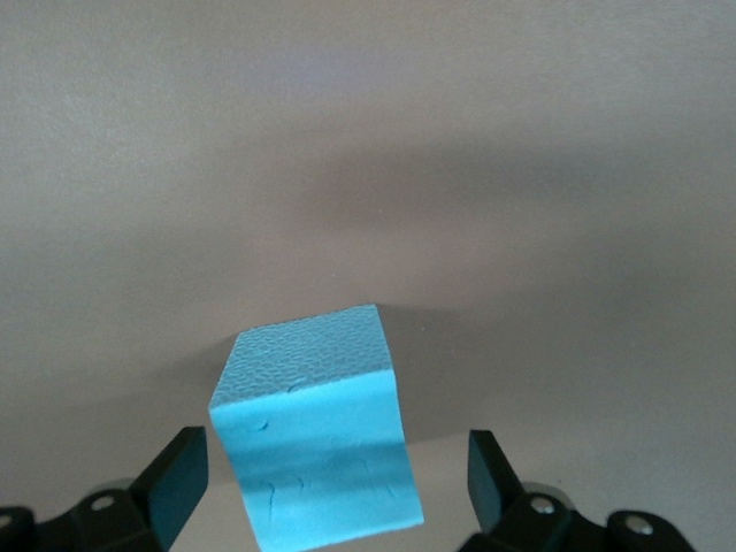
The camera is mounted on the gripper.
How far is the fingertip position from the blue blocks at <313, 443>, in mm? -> 24 mm.
